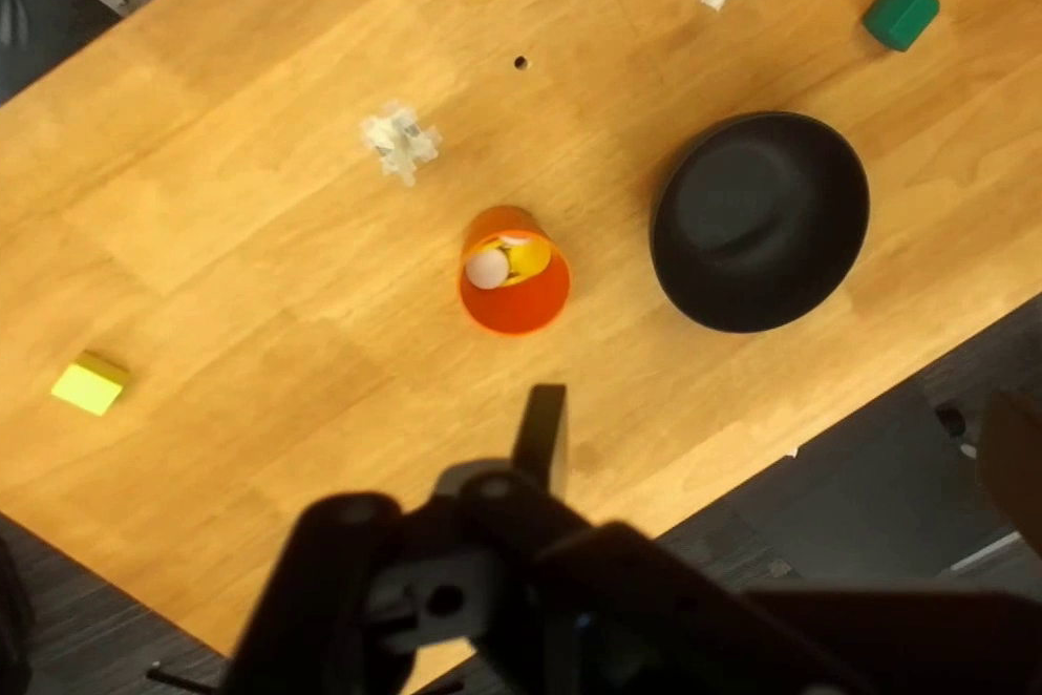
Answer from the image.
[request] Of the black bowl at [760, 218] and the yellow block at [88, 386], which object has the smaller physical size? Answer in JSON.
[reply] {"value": "yellow block"}
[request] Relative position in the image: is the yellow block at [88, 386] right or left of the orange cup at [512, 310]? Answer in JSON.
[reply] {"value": "left"}
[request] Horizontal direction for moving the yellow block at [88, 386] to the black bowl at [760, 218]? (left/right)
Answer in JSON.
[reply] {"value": "right"}
